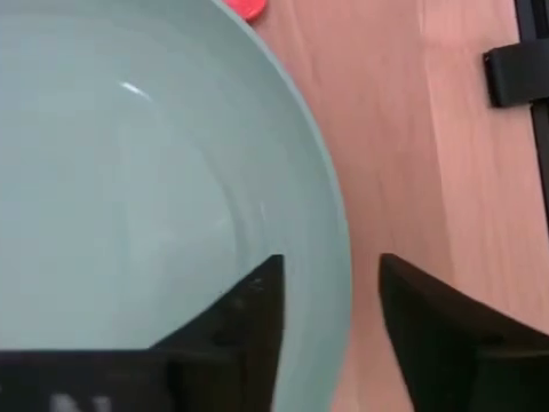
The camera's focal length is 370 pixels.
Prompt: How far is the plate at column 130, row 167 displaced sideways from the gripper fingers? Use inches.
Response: Should be 3.3 in to the left.

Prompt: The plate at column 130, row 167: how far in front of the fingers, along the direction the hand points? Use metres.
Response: 0.061 m or so.

